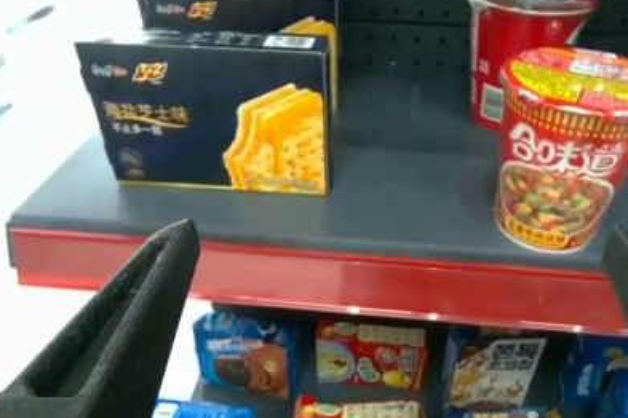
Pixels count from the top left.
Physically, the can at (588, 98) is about 121 mm in length.
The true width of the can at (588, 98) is 76 mm.
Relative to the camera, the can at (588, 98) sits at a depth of 268 mm.
